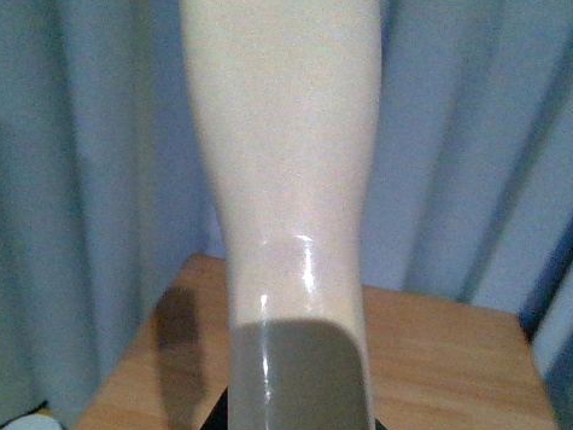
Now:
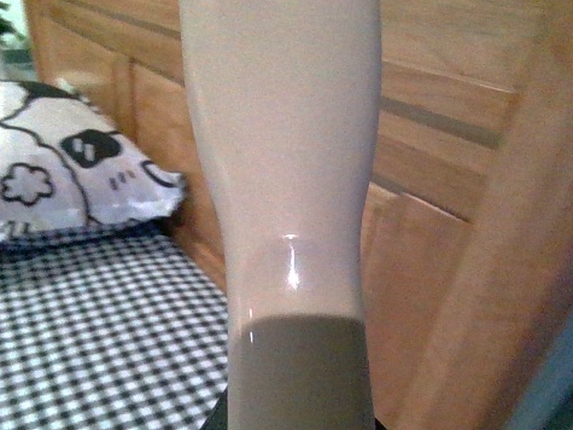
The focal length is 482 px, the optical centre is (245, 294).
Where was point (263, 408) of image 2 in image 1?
moved
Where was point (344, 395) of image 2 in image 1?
on the gripper
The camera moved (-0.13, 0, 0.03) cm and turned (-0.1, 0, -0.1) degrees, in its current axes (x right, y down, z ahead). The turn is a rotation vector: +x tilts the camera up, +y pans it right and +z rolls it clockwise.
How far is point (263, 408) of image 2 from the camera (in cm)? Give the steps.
In image 1: it moved, so can't triangulate
Depth ≈ 7.0 cm
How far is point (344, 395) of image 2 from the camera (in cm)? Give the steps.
In image 1: it moves with the camera, so can't triangulate
Depth ≈ 7.0 cm
